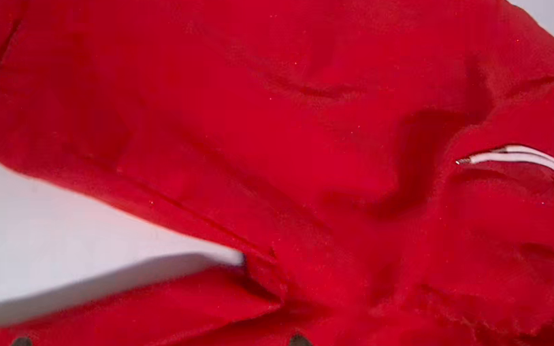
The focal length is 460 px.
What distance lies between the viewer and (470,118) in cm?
39.9

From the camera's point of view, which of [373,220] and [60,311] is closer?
[60,311]

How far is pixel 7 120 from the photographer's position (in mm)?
204

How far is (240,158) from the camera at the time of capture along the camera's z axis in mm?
284

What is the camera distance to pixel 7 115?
20.5 centimetres

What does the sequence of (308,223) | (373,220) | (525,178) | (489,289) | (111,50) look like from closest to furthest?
1. (111,50)
2. (308,223)
3. (373,220)
4. (489,289)
5. (525,178)

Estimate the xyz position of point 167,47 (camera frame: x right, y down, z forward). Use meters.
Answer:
(-0.067, -0.073, 0.272)

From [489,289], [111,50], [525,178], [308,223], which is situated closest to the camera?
[111,50]

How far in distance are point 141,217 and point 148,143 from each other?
0.04 m

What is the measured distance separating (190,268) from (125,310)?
4.7 centimetres

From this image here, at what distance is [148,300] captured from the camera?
0.782 ft

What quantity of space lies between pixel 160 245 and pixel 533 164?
1.047 ft

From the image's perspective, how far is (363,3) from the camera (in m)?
0.37

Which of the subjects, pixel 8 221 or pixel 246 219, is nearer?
pixel 8 221

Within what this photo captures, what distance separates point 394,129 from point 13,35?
26.8 centimetres

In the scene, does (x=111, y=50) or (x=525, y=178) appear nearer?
(x=111, y=50)

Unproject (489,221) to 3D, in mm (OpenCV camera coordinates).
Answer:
(145, 28, 390)

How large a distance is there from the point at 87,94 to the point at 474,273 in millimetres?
281

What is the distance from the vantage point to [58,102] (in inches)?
8.77

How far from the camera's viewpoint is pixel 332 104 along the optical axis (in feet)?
1.10

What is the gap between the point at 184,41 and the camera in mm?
279

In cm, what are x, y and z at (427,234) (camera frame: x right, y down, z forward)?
(9.1, 3.3, 34.1)

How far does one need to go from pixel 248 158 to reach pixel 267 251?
53mm
